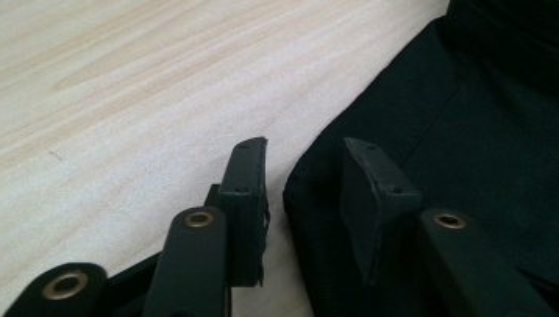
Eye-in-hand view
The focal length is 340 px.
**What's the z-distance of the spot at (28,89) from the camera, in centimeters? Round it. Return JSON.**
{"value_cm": 12}

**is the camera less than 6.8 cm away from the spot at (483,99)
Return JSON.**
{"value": false}

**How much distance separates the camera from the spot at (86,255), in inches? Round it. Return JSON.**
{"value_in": 4}

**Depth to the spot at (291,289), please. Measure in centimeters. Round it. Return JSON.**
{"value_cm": 10}

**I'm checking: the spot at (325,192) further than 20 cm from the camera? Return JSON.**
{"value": false}

